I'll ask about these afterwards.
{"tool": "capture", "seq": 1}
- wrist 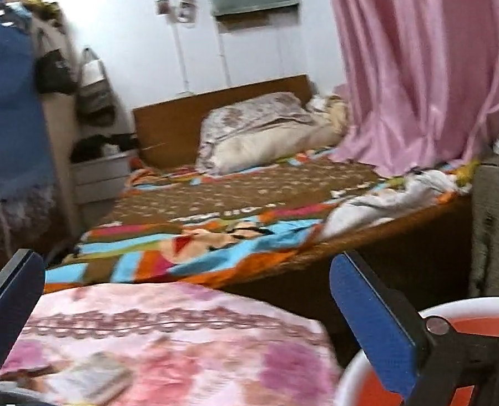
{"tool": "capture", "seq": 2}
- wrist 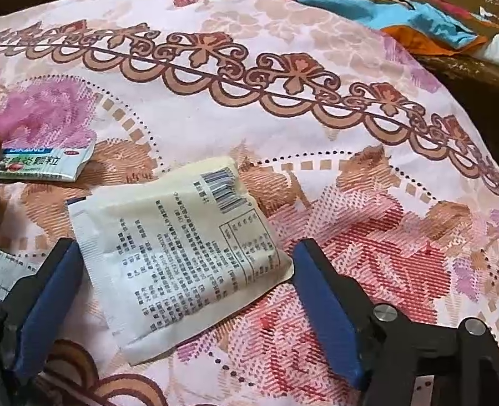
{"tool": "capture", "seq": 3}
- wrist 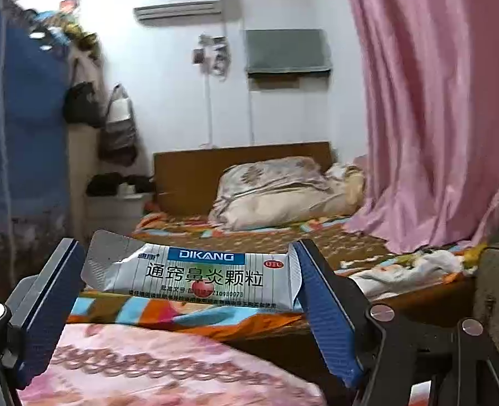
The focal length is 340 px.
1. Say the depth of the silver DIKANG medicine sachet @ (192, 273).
111 mm
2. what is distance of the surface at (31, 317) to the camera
71 mm
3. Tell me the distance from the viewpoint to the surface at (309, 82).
2749 mm
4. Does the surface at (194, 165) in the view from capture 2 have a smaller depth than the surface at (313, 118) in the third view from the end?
yes
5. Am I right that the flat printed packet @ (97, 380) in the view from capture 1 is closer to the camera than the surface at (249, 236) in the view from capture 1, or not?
yes
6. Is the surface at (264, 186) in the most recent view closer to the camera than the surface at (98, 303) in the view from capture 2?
no
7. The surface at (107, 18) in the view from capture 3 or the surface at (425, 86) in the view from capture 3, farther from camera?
the surface at (107, 18) in the view from capture 3
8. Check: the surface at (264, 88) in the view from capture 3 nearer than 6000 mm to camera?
yes
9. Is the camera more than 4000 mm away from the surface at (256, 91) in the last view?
no
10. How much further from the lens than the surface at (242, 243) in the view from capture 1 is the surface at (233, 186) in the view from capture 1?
896 mm
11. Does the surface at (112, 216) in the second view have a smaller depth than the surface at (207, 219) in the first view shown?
yes
